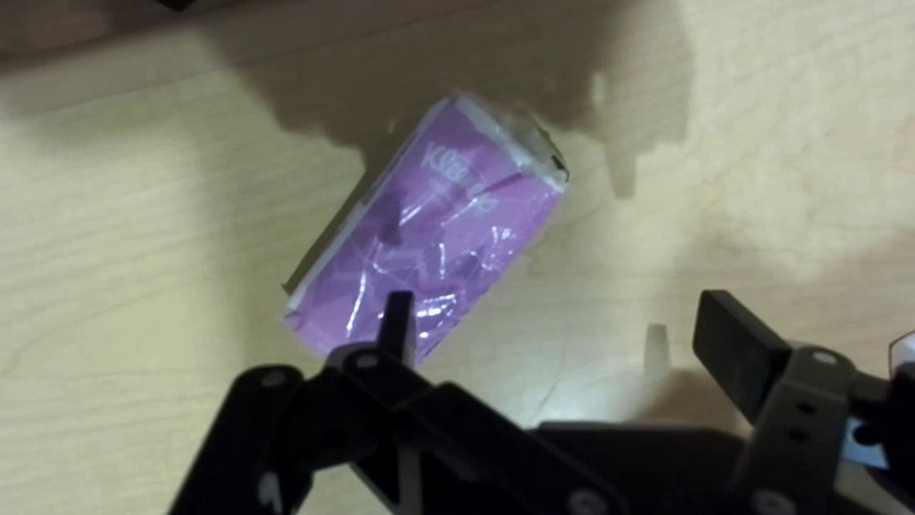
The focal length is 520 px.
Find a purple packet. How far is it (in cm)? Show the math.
Location: (437, 222)
Edges: (317, 354), (528, 117)
Size in pixels = √((528 - 317)² + (354 - 117)²) = 317 px
Real size ≈ 12.3 cm
Distance from the camera = focal length · real size / size in pixels = 520 · 12.3 / 317 = 20.2 cm
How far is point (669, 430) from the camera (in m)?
0.097
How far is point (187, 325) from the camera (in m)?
0.224
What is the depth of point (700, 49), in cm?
19.5
